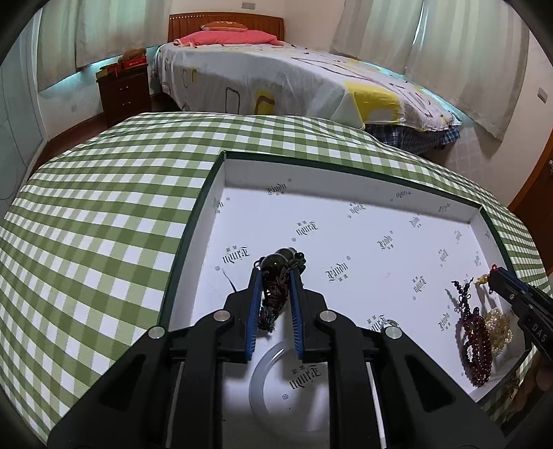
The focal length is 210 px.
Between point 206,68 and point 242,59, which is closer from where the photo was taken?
point 242,59

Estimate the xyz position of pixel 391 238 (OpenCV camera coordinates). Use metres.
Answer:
(0.103, 0.014, 0.172)

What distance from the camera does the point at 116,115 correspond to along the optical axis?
1.265 metres

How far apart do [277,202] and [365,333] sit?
0.436 ft

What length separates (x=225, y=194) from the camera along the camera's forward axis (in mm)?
179

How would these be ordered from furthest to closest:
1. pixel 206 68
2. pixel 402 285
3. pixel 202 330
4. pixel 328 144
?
1. pixel 206 68
2. pixel 328 144
3. pixel 402 285
4. pixel 202 330

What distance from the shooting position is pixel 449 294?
0.455ft

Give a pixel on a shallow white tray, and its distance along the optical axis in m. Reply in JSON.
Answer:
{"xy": [221, 180], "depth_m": 0.170}

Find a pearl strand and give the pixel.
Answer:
(498,327)

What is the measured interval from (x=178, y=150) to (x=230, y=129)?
0.074 metres

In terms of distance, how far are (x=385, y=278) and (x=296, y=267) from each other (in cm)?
7.6

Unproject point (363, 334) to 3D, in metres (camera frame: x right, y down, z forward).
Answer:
(0.032, 0.041, 0.066)

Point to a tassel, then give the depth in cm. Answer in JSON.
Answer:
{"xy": [276, 290], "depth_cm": 11.6}

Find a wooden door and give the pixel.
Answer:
(539,180)

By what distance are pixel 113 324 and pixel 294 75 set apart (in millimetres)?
511

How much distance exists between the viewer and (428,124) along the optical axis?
0.637 metres

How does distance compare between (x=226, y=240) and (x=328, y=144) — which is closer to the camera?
(x=226, y=240)

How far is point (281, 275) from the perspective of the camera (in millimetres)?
120

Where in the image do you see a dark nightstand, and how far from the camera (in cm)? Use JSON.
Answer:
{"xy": [124, 90], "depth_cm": 115.6}

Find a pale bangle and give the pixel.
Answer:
(276, 372)

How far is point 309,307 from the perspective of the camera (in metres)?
0.080

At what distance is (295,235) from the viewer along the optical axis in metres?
0.162

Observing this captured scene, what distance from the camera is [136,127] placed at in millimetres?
302
